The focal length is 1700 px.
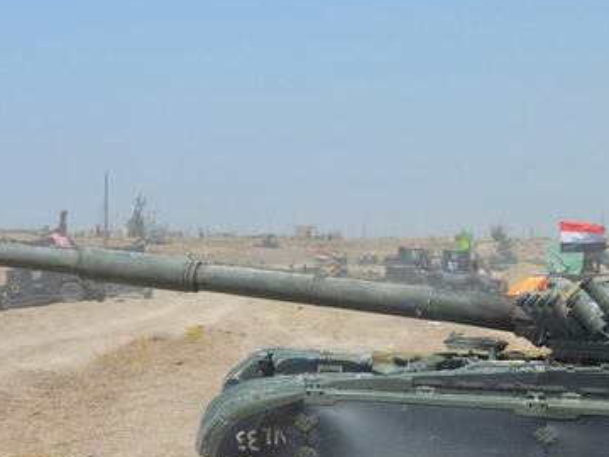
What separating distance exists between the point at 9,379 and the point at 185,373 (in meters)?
3.53

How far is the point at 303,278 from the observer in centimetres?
1631

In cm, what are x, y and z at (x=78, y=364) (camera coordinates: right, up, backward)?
(-429, -260, -3284)

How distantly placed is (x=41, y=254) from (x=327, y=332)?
27.2 metres

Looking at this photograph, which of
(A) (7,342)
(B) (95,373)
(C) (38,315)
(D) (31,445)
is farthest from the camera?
(C) (38,315)

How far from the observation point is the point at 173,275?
1648cm

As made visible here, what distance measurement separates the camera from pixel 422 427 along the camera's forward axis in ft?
44.4

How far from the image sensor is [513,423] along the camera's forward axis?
13.4 metres

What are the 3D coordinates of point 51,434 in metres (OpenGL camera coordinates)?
(-3.46, -2.82, -23.66)

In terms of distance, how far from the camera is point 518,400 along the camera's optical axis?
13484mm

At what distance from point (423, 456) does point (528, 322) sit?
1.98m

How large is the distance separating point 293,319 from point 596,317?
32.5 m

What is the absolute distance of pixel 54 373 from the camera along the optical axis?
102 ft

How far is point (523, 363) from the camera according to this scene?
1438cm

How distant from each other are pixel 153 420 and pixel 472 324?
10275mm

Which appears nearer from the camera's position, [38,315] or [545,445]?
[545,445]

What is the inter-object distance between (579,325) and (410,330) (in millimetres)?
31696

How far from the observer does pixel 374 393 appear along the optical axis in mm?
13684

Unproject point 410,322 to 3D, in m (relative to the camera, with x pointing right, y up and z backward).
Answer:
(3.07, -2.73, -49.35)

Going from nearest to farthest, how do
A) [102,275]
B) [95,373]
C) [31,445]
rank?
[102,275]
[31,445]
[95,373]

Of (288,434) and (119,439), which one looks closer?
(288,434)

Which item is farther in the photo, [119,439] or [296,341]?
[296,341]

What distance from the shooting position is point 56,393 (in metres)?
28.4
